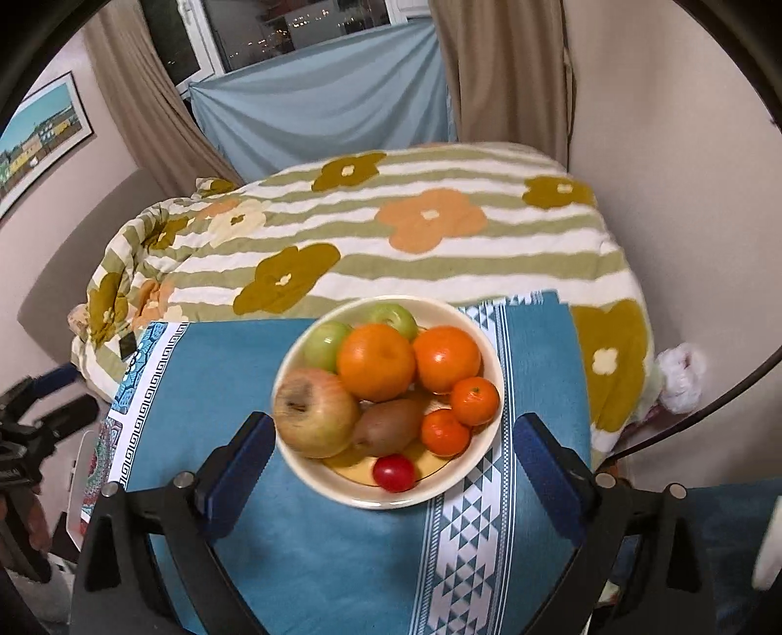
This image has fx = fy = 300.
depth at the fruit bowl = 217 millimetres
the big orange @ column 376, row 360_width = 58 millimetres
